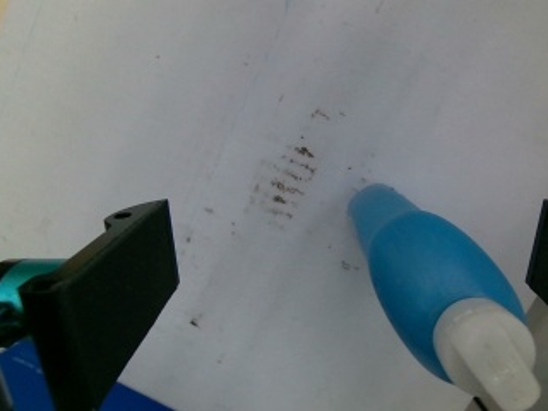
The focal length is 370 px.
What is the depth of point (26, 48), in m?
0.298
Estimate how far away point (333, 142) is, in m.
0.308
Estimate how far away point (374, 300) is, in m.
0.328
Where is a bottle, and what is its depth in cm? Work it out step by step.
Location: (447, 298)
Edge pixels: (396, 331), (495, 266)
Size in the image = sqrt((495 - 396)**2 + (331 - 266)**2) = 118 px
Real size ~ 5.0 cm
Depth = focal length * real size / size in the image = 370 * 5.0 / 118 = 15.7 cm
